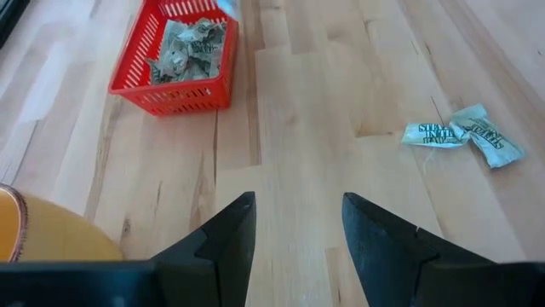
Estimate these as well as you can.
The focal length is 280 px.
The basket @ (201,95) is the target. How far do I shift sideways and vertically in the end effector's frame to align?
left 8.0 centimeters / up 2.1 centimeters
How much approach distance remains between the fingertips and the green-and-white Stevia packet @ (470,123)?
12.8 centimeters
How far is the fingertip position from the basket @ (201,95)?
18.7 centimeters
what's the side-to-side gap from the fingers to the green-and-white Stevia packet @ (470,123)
right 15.3 centimeters
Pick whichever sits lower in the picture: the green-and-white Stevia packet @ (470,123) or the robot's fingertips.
the robot's fingertips
